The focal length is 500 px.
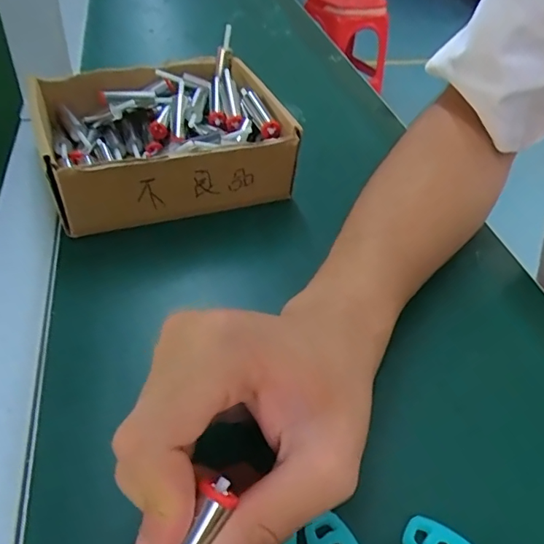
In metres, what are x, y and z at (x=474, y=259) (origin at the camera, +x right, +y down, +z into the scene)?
(0.135, -0.008, 0.336)

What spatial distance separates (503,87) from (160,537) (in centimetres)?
29.0

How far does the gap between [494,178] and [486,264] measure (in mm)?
58

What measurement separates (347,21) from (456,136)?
1.860m

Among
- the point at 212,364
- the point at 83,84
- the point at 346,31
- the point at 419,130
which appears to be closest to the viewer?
the point at 212,364

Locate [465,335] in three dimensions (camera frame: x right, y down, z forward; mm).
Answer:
(122, 40, 317)

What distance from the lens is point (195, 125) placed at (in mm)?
377

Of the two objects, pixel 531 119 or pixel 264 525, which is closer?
pixel 264 525

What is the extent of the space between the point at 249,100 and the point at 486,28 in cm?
16.4

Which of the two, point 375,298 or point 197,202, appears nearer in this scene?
point 375,298

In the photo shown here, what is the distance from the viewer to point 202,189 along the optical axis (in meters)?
0.334

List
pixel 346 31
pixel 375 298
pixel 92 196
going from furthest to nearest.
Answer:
pixel 346 31 > pixel 92 196 > pixel 375 298

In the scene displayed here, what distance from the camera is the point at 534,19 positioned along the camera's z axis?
273 mm

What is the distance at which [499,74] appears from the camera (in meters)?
0.292

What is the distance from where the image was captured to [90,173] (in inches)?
11.52

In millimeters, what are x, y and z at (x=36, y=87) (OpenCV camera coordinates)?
(-168, -132, 359)

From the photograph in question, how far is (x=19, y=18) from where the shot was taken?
0.608 meters

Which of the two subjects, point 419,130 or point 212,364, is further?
point 419,130

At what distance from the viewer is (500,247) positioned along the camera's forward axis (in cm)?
33.7

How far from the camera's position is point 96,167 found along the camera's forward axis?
11.45 inches

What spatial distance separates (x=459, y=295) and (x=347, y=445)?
18.4 centimetres

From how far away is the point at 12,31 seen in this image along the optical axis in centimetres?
65.8

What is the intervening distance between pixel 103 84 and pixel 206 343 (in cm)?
31.1
